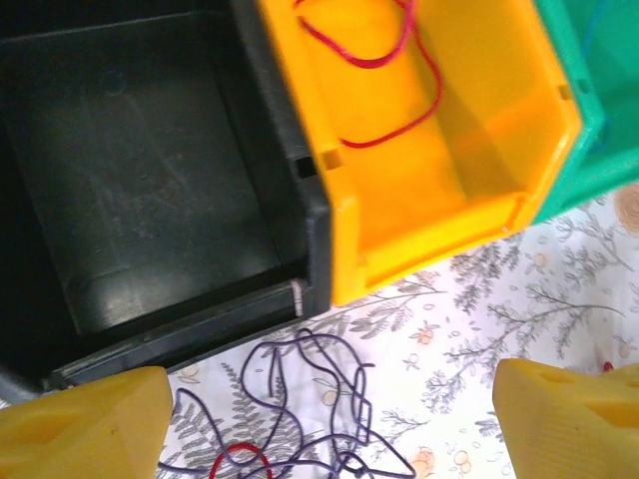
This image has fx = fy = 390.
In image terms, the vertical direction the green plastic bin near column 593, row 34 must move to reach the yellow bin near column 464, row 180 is down.
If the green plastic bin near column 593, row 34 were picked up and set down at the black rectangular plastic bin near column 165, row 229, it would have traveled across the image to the left.
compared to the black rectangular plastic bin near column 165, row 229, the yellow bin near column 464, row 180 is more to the right in this shot.
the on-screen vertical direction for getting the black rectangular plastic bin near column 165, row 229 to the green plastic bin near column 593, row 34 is up
